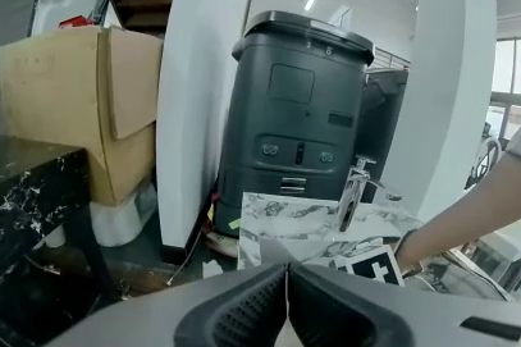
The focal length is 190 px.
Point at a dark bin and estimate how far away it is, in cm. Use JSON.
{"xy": [300, 113], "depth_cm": 71.9}
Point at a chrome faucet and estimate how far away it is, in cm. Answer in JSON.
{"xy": [353, 193], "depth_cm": 40.2}
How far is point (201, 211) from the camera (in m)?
0.976
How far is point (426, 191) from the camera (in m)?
0.548
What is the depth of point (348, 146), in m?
0.817
